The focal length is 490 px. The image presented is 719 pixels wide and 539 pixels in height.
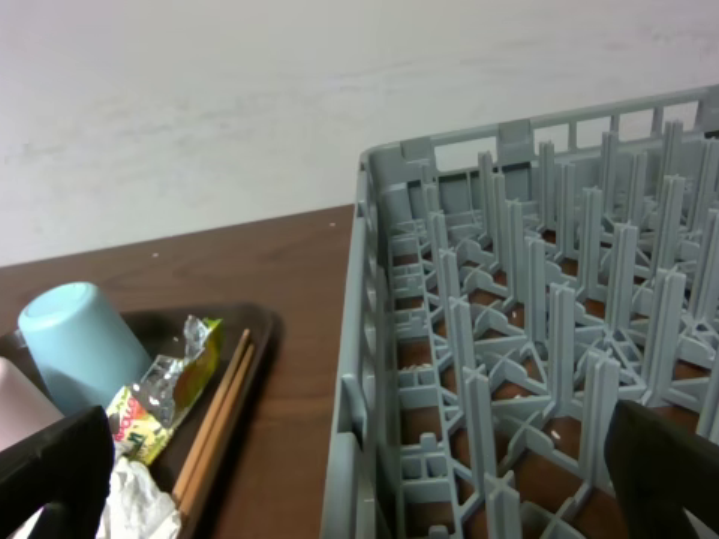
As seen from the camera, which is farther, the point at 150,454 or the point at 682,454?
the point at 150,454

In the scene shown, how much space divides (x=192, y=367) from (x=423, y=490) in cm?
18.1

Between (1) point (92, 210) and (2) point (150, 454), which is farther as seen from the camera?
(1) point (92, 210)

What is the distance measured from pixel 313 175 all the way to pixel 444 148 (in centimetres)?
16.0

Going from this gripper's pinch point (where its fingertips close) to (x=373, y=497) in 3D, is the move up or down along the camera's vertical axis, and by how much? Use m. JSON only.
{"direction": "down", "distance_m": 0.051}

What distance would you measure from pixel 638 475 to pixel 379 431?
0.523ft

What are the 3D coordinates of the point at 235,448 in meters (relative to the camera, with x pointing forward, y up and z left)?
(0.311, -0.115, 0.079)

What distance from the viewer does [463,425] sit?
0.931 ft

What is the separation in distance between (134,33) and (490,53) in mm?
388

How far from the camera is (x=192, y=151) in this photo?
1.921ft

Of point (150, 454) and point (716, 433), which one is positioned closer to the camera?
point (716, 433)

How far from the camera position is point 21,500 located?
2.95 inches

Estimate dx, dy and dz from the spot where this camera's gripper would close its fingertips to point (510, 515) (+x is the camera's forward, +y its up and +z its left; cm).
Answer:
(6.3, -4.6, -4.9)

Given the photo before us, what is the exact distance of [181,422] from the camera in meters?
0.336

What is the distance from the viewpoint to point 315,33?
0.518 metres

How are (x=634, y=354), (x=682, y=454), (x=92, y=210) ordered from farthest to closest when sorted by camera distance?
1. (x=92, y=210)
2. (x=634, y=354)
3. (x=682, y=454)

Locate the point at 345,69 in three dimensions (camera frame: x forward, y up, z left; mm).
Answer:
(535, 221, 16)

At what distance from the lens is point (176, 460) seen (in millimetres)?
308

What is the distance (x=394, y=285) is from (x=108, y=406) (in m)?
0.245

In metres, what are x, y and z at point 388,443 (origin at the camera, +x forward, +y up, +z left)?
(0.243, -0.087, -0.015)

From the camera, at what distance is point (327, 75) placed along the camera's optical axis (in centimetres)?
53.9

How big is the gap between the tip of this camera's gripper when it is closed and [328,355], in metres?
0.280

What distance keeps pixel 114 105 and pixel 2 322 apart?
0.273 m

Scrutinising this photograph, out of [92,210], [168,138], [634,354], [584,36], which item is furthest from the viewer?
[92,210]

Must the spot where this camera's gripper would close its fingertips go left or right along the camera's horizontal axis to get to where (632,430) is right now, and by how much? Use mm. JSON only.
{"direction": "right", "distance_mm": 45}

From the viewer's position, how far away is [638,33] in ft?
1.675

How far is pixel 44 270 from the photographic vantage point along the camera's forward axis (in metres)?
0.634
